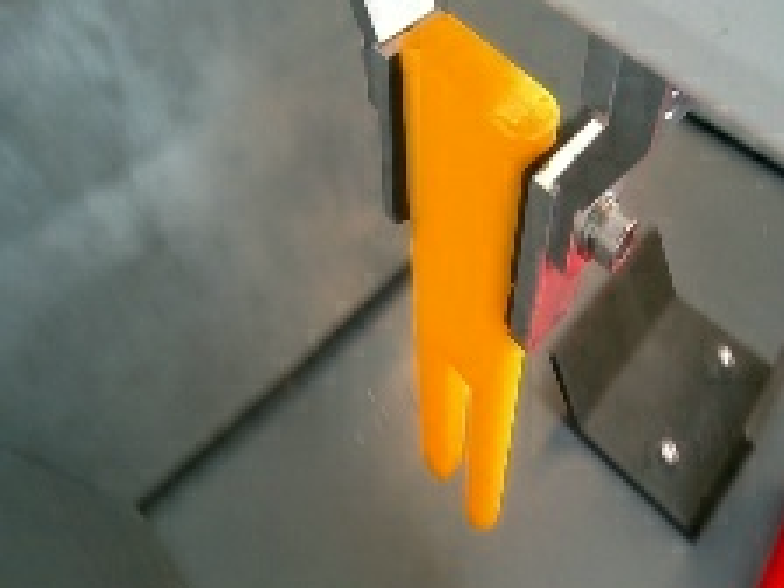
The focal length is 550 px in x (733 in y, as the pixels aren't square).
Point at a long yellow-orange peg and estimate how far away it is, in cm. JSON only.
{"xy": [474, 120], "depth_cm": 11.5}
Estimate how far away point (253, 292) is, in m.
0.330
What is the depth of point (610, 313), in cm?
34.2
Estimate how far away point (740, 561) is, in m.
0.296
